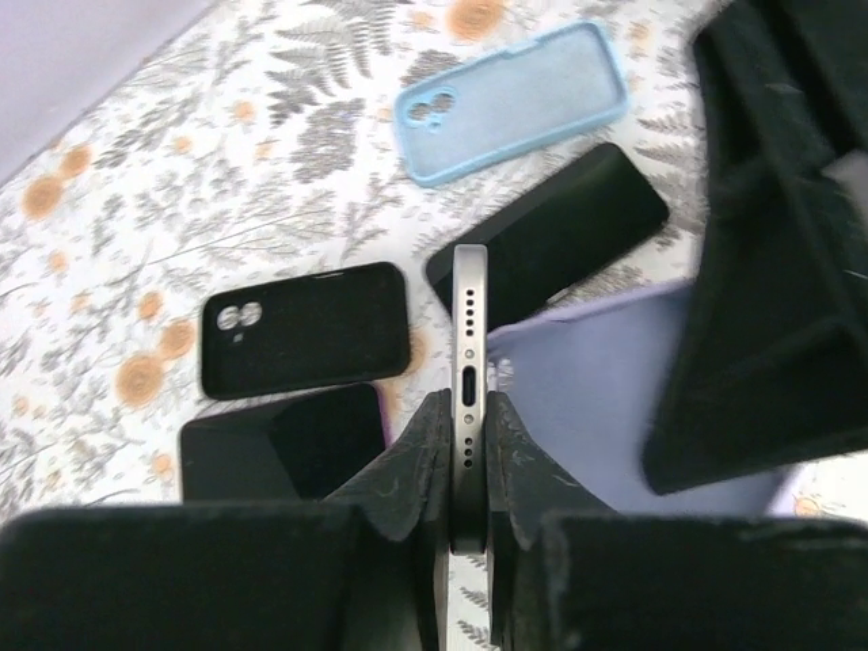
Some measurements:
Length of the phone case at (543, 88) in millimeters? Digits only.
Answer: 158
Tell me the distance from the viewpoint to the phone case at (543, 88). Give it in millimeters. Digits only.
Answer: 391
